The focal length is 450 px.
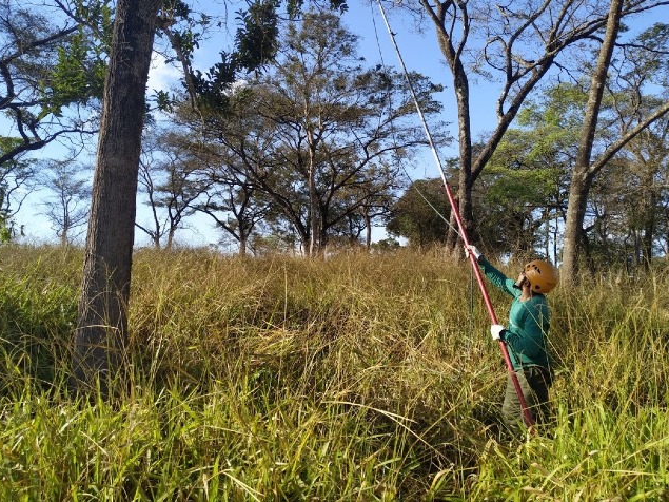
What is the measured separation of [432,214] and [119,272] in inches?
856

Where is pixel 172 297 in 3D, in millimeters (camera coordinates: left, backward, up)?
(1444, -4077, -418)

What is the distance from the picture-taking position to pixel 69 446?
73.2 inches

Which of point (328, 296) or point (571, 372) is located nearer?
point (571, 372)

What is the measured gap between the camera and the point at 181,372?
282 centimetres

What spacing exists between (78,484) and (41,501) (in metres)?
0.13

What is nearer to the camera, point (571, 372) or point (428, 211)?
point (571, 372)

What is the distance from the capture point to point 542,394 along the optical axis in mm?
2852

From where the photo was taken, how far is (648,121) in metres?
5.89

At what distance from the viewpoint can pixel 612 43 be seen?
19.7 feet

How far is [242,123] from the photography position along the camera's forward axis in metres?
18.5

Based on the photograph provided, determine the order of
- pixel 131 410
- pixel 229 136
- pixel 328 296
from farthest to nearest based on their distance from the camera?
pixel 229 136, pixel 328 296, pixel 131 410

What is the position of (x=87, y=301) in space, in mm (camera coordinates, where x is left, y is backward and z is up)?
(1611, -3002, -327)

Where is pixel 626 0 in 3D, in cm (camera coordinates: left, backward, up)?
(-515, -792, 441)

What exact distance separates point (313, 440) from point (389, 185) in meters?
20.6

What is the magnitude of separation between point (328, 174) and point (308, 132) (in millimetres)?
4228

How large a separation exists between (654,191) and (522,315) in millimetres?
17698

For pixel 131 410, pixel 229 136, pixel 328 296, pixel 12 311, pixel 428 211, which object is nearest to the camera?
pixel 131 410

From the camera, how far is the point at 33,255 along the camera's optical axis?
20.1 ft

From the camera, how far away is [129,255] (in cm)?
323

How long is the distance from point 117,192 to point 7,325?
1.51m

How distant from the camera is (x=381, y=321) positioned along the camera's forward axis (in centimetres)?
431

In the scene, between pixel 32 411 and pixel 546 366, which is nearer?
pixel 32 411
